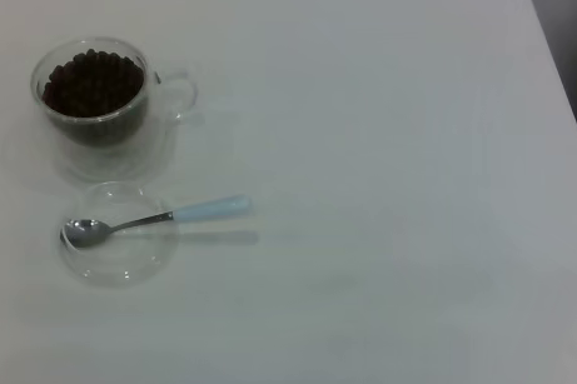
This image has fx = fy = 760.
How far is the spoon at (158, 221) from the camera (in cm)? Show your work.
Physical span ≈ 14.4 cm
Edges: (60, 236), (251, 208)
Apparent span = √((251 − 60)² + (236 − 208)²) = 193 px
Depth = focal length × physical span / apparent span = 760 × 14.4 / 193 = 56.7 cm
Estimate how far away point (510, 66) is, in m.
0.655
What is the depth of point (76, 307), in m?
0.541
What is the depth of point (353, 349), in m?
0.517
